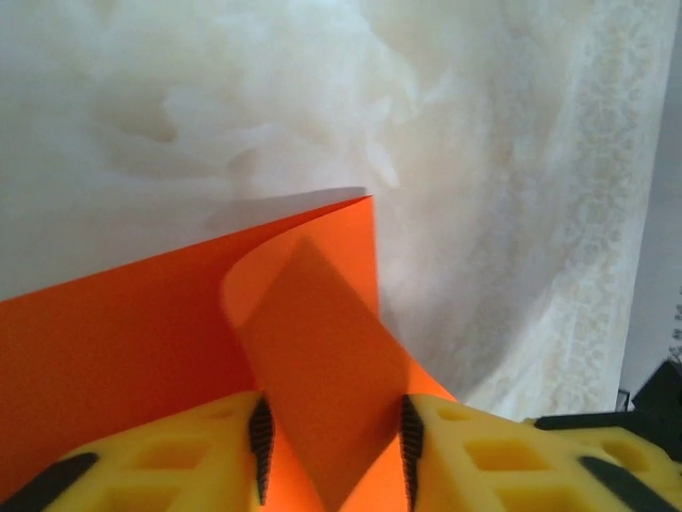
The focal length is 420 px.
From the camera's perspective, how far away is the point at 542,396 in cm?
28.1

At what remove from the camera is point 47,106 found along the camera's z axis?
6.3 cm

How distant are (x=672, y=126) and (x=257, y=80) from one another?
0.59 metres

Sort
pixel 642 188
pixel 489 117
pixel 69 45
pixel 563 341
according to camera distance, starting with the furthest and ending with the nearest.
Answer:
1. pixel 642 188
2. pixel 563 341
3. pixel 489 117
4. pixel 69 45

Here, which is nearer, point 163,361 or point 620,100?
point 163,361

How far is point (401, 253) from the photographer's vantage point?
13.6 centimetres

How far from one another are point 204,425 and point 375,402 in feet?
0.13

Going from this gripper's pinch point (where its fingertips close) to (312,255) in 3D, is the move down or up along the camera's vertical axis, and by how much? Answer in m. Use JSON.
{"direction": "up", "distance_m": 0.035}

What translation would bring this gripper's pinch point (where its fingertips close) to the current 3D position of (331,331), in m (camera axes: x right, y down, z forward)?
(-0.001, -0.018, 0.005)

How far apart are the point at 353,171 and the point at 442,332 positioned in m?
0.08

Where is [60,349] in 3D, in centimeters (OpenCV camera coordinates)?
(-4.5, 1.5, 6.9)

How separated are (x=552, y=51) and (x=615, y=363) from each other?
41.1 cm

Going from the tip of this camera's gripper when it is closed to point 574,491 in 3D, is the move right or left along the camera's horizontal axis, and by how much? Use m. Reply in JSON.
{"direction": "right", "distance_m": 0.032}

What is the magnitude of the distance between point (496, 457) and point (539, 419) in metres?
0.08

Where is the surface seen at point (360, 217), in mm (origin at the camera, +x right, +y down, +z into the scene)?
(7, -12, 117)

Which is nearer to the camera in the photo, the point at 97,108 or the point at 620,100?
the point at 97,108

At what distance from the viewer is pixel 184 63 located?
0.251ft

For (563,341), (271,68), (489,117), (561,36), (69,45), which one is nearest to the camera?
(69,45)

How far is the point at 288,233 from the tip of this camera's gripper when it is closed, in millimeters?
42

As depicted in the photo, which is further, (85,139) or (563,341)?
(563,341)

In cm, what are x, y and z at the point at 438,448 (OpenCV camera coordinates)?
(1.7, 3.1, 6.8)

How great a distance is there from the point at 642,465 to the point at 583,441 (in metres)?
0.01

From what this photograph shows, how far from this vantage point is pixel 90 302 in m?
0.07

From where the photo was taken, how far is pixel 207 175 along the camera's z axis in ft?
0.27

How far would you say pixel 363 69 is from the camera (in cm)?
11.0

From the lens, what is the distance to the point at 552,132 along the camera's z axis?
8.47 inches

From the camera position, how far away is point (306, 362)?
9.1 cm
